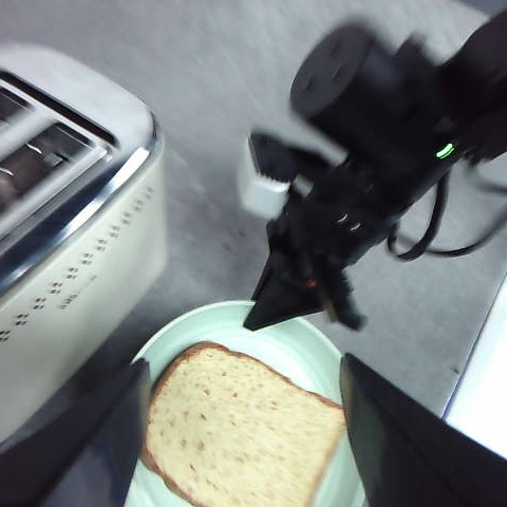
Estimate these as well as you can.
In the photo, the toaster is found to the left of the gripper.
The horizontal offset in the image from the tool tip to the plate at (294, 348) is 38 mm to the right.
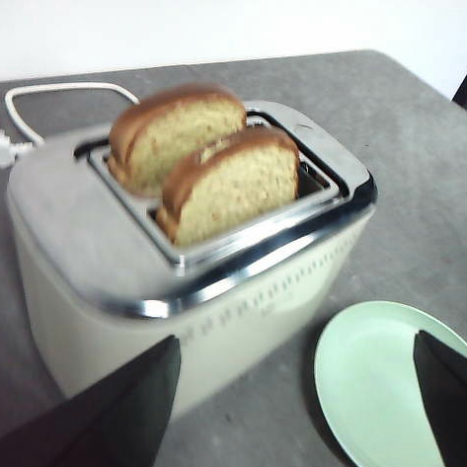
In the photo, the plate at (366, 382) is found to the right of the gripper.
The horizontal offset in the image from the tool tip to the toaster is 99 mm to the left.
